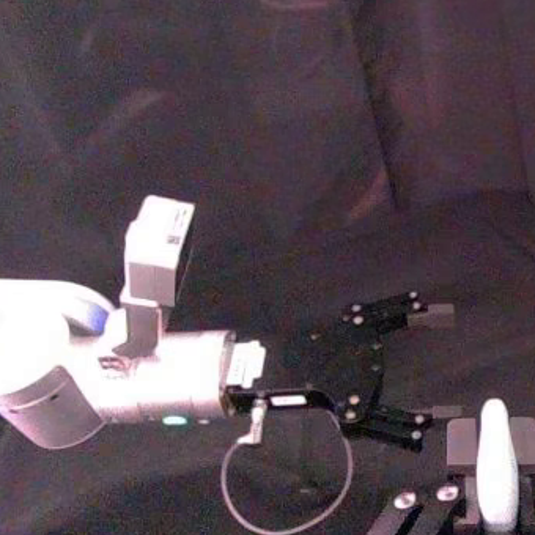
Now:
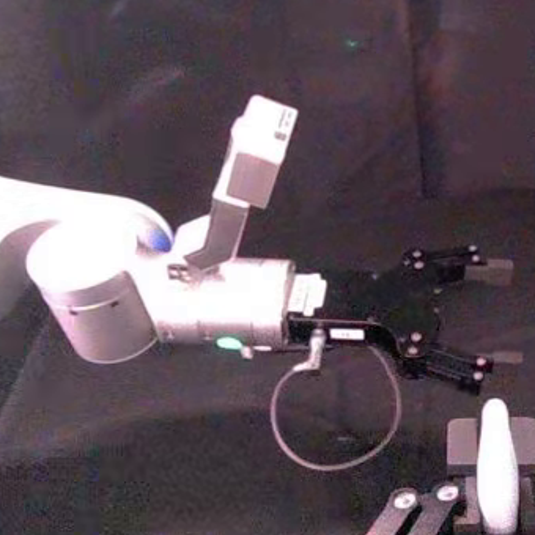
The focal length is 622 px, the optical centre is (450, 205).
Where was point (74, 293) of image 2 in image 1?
[10, 395]
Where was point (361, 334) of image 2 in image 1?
[302, 399]
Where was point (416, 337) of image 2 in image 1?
[354, 400]
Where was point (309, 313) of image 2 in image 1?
[247, 385]
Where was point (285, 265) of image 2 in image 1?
[222, 335]
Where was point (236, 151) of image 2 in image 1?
[129, 261]
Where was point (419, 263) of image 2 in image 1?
[358, 318]
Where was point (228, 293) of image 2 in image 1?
[165, 373]
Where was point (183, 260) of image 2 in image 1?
[111, 352]
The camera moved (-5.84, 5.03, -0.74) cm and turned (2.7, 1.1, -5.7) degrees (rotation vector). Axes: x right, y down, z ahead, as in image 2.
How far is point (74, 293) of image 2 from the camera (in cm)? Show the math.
Same point in image 1: (10, 395)
Lens distortion: too large to triangulate
Depth by eye: about 35.9 cm
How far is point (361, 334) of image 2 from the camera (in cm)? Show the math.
Same point in image 1: (302, 399)
Lens distortion: small
Without the rotation = (302, 399) rotated by (-2.7, -1.1, 5.7) degrees = (266, 416)
Parallax in x = 266 - 361 = -95 px
Pixels from centre = 266 - 450 = -184 px
Depth = (focal length * move right - pixels from centre * move ahead) / parallax = (622 * (-5.84) - (-184) * (-0.74)) / (-95) = (-3632.48 - 136.16) / (-95) = -3768.64 / (-95) = 39.7 cm
